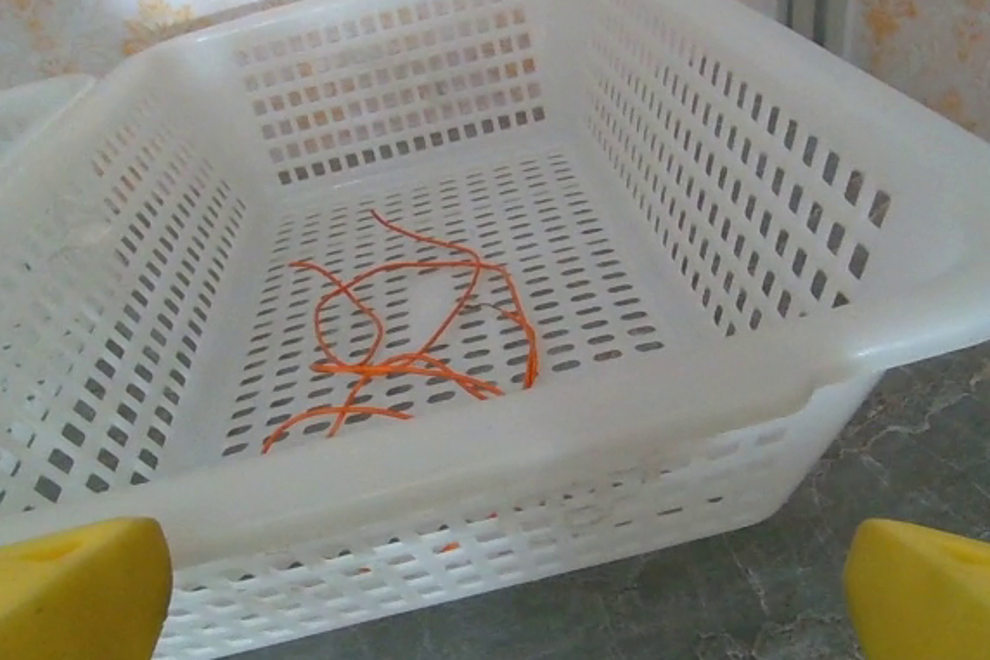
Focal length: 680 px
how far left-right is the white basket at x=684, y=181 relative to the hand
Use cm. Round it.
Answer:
right 7
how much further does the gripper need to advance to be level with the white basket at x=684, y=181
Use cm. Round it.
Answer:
18
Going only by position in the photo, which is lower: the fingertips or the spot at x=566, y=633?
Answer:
the spot at x=566, y=633
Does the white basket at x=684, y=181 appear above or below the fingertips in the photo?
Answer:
above
